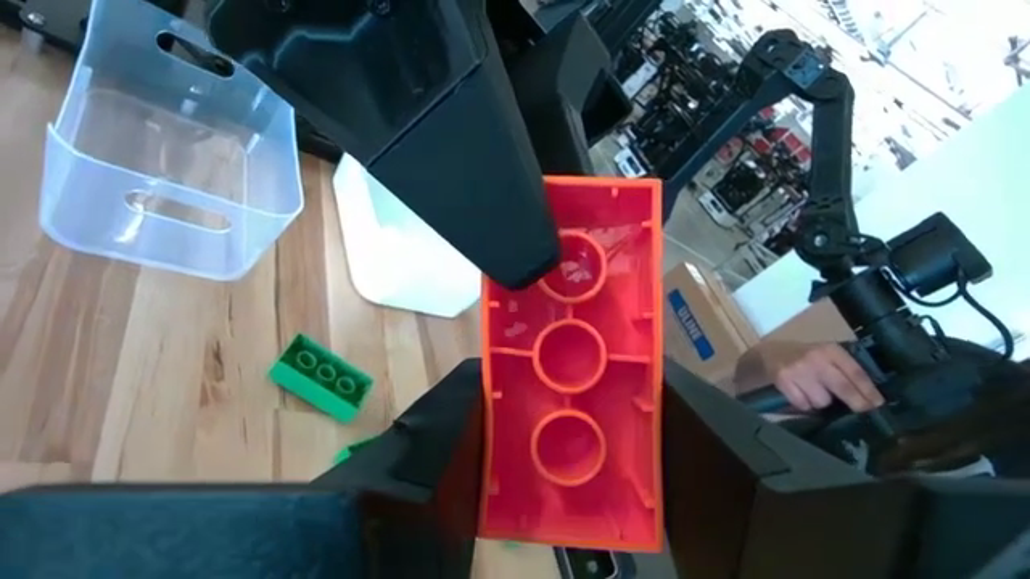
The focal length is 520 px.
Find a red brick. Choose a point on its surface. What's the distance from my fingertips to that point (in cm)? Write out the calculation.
Where the fingertips would meet: pixel (566, 385), depth ≈ 11.0 cm
Red brick: pixel (575, 378), depth ≈ 9.7 cm
Ahead = object depth − fingertip depth = 9.7 − 11.0 = -1.3 cm
Right of the fingertips ≈ 0.1 cm
Down from the fingertips ≈ -0.3 cm
Total distance = √(ahead² + right² + down²) = √((-1.3)² + 0.1² + (-0.3)²) = 1.3 cm
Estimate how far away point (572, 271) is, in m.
0.099
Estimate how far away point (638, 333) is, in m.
0.100
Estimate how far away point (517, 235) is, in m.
0.088
